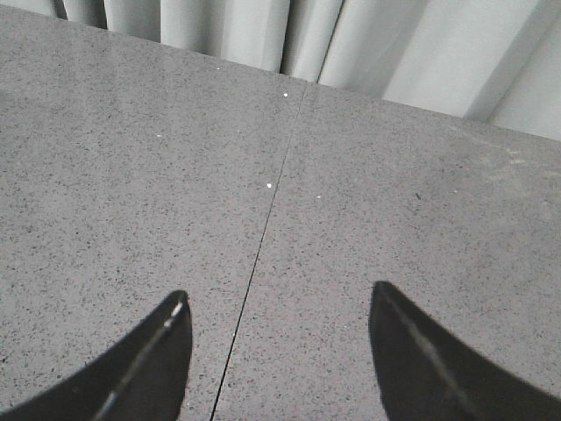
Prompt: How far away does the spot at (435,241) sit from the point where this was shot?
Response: 480 mm

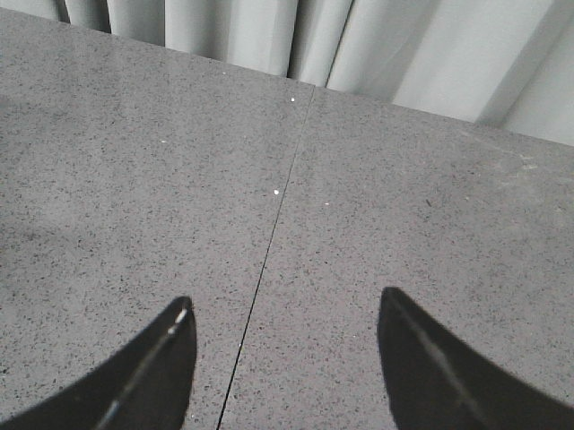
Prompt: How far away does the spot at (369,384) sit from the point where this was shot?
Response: 367 mm

